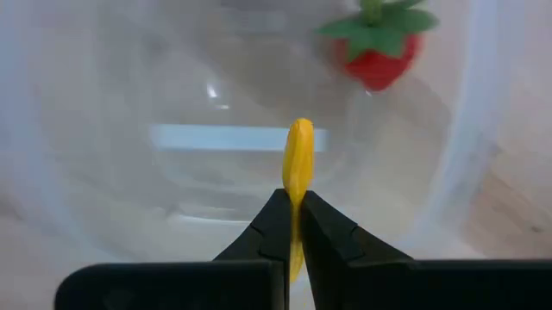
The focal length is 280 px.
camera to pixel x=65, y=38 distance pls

roughly 12.8 centimetres

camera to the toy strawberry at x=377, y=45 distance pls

roughly 13.0 centimetres

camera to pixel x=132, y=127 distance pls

roughly 14.3 centimetres

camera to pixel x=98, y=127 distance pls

roughly 14.2 centimetres

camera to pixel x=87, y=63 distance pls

roughly 13.2 centimetres

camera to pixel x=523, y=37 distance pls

roughly 13.8 centimetres

